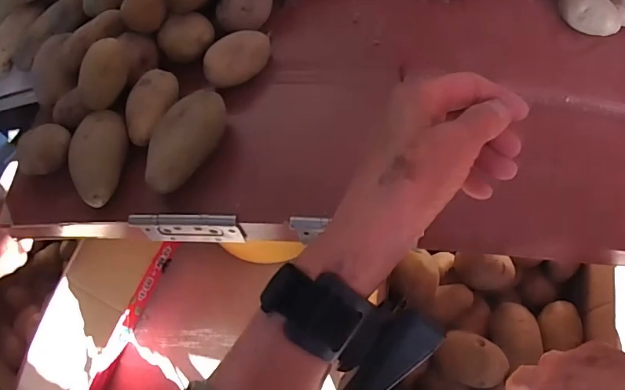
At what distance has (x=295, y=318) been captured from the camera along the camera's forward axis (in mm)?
217

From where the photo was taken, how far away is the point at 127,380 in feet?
2.384

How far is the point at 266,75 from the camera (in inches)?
18.19

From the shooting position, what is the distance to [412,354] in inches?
9.39

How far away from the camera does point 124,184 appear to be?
40.3 cm

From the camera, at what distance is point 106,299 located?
0.614 meters

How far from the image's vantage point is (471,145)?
0.769 ft

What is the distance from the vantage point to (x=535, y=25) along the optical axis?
1.498 feet

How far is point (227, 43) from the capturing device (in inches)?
16.55

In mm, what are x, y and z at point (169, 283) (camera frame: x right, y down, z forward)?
(-252, 132, 799)
